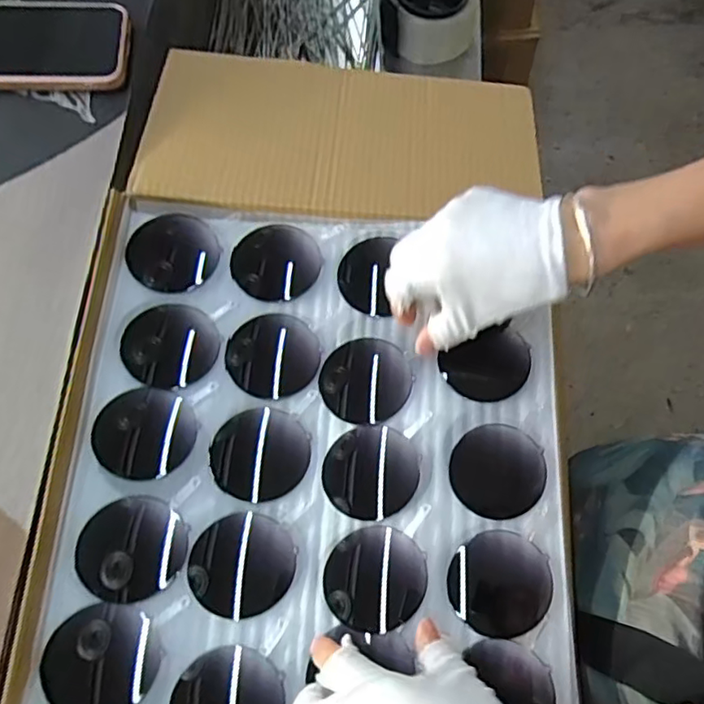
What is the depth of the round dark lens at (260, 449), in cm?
40.0
